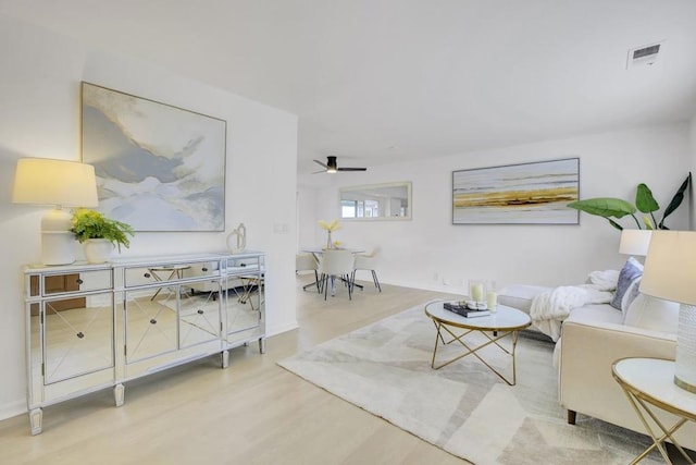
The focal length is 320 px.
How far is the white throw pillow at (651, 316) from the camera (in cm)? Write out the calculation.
Edge pixels: (627, 309), (678, 319)
True span ≈ 29.5 cm
Apparent span = sqrt((678 - 627)^2 + (319 - 309)^2) = 52 px
Depth = focal length * true span / apparent span = 320 * 29.5 / 52 = 181.5 cm
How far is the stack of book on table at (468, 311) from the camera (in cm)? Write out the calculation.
Edge pixels: (443, 304), (489, 315)
True span ≈ 39.4 cm
Apparent span = sqrt((489 - 443)^2 + (315 - 304)^2) = 47 px
Depth = focal length * true span / apparent span = 320 * 39.4 / 47 = 268.3 cm
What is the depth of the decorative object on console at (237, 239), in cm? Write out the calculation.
Edge pixels: (240, 222), (240, 252)
True span ≈ 28.8 cm
Apparent span = 252 - 222 = 30 px
Depth = focal length * true span / apparent span = 320 * 28.8 / 30 = 307.2 cm
